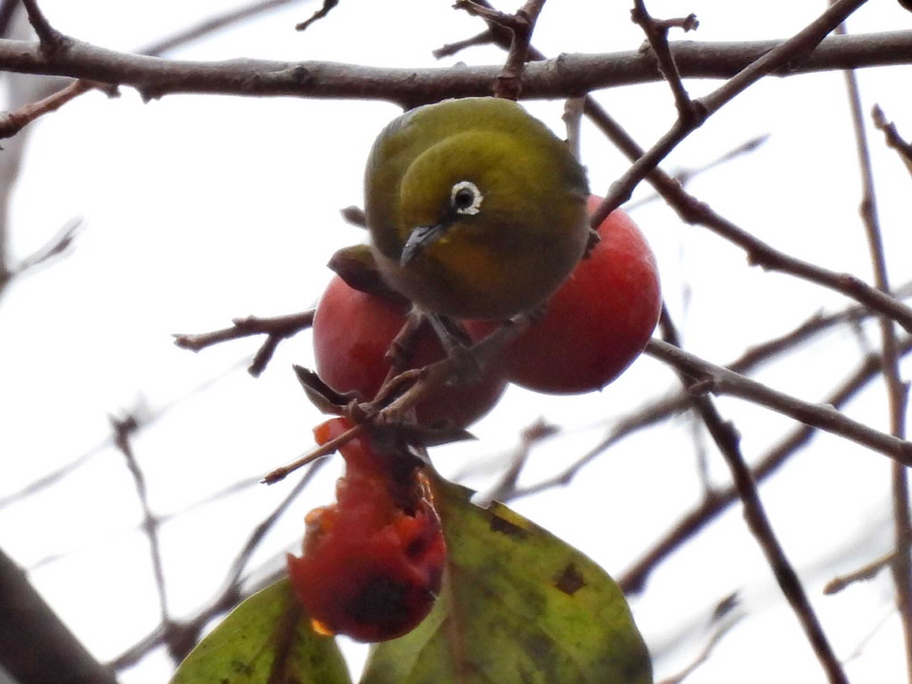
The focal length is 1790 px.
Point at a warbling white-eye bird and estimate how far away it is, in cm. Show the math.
Location: (474, 207)
Opposite edges: (377, 138), (567, 274)
Apparent span = sqrt((567 - 377)^2 + (274 - 138)^2) = 234 px
True span ≈ 5.5 cm
Depth = focal length * true span / apparent span = 1790 * 5.5 / 234 = 42.1 cm
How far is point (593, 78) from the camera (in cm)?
45.6
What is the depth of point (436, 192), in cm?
41.9
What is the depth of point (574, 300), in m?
0.420
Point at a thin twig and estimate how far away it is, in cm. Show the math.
Location: (410, 394)
Opposite edges: (262, 482), (529, 317)
Apparent span = sqrt((529 - 262)^2 + (482 - 317)^2) = 314 px
True span ≈ 6.4 cm
Depth = focal length * true span / apparent span = 1790 * 6.4 / 314 = 36.5 cm
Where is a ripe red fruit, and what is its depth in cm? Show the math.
Location: (369, 548)
Opposite edges: (368, 641), (369, 437)
Apparent span = sqrt((369 - 368)^2 + (641 - 437)^2) = 204 px
True span ≈ 4.4 cm
Depth = focal length * true span / apparent span = 1790 * 4.4 / 204 = 38.6 cm
